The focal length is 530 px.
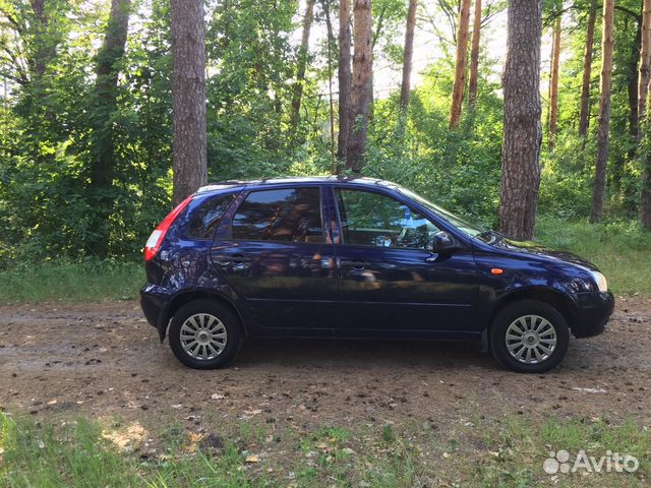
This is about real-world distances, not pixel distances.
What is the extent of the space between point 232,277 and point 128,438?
1.79 meters

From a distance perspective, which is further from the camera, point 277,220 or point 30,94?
point 30,94

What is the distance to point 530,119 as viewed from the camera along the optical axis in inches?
309

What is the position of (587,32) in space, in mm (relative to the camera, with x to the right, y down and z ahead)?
(11590, -9384, 23656)

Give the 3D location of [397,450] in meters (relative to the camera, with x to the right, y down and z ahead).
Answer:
(0.48, 1.39, 3.58)

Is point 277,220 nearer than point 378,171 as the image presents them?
Yes

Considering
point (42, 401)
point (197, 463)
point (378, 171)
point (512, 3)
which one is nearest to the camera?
point (197, 463)

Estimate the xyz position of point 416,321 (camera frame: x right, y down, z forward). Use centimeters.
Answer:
(87, 74, 509)

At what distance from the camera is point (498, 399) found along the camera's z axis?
174 inches

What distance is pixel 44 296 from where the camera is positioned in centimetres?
871

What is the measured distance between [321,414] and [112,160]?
31.6 ft

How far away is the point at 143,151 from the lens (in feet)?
39.8

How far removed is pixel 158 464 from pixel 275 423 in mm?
920

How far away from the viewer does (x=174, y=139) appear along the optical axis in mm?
9164

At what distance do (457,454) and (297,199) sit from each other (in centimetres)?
282

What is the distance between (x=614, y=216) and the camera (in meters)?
20.4

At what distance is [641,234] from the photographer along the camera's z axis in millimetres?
13008

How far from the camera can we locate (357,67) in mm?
12953

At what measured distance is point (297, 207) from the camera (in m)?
5.32

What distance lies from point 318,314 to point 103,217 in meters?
8.52

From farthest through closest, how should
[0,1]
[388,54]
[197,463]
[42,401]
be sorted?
[388,54], [0,1], [42,401], [197,463]

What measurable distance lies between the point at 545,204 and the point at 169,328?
67.9 feet
